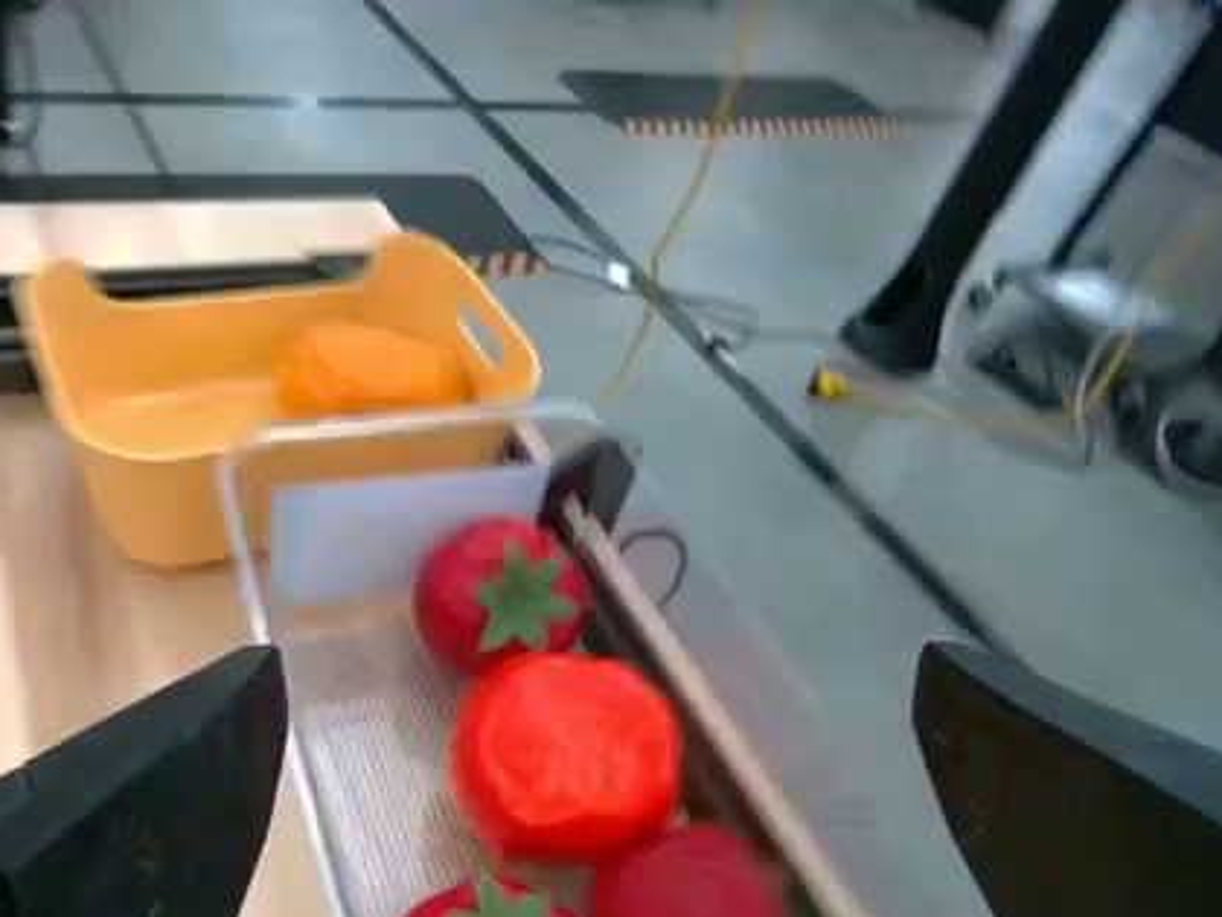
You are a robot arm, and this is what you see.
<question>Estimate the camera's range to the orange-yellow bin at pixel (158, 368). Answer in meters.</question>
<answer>~0.470 meters</answer>
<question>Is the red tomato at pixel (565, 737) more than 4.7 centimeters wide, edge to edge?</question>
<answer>yes</answer>
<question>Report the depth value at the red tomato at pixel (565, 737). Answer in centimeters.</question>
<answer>~31.8 centimeters</answer>
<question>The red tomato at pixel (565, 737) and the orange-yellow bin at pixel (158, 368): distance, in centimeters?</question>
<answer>~28.9 centimeters</answer>
